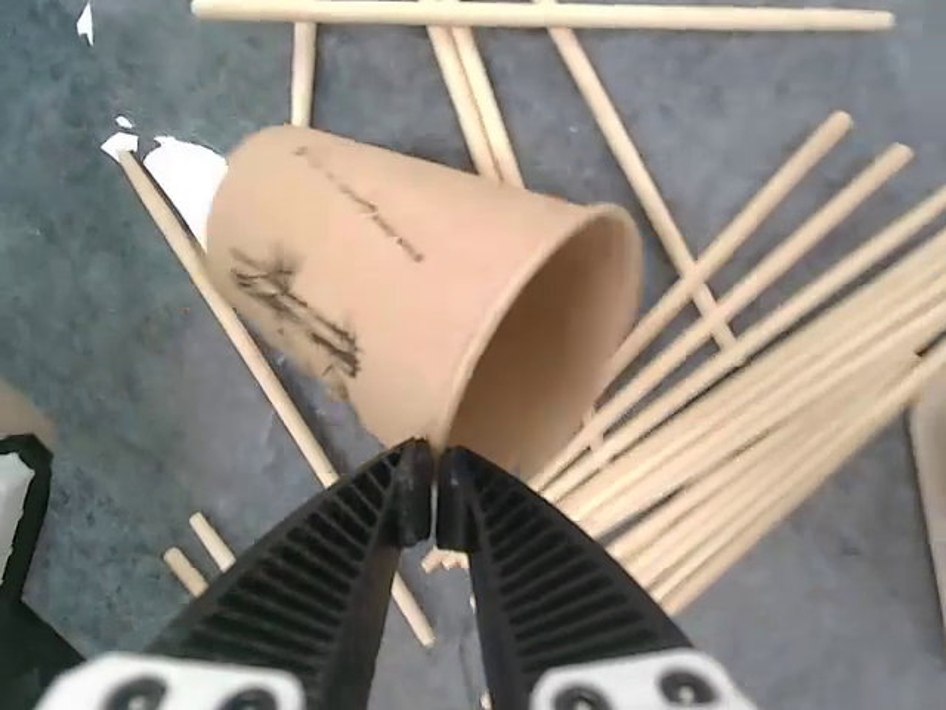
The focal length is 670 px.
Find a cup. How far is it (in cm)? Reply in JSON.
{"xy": [401, 283], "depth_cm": 14.1}
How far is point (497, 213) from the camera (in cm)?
14.3
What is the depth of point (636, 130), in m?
0.204
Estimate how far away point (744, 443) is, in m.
0.225
